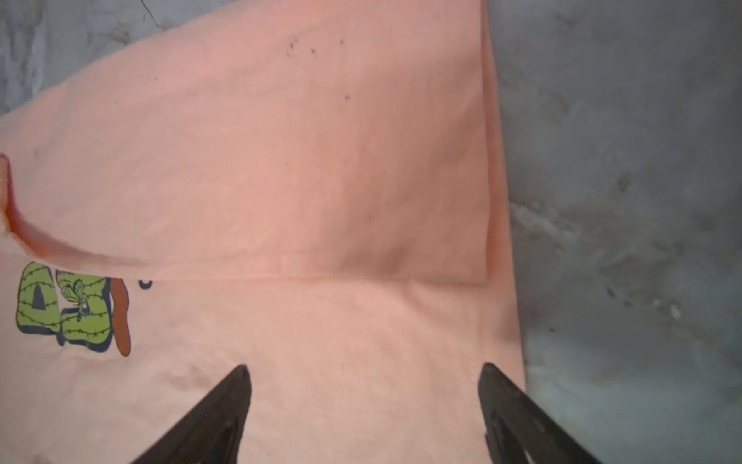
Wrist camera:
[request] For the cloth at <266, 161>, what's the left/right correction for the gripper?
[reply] Roughly 55 millimetres left.
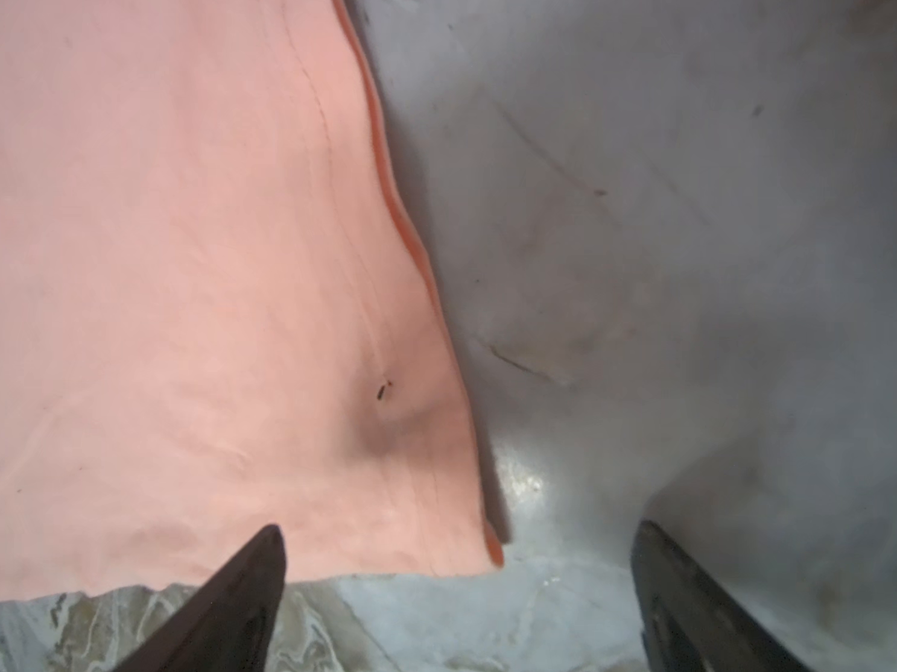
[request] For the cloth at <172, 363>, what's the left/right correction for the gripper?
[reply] Roughly 87 millimetres left.
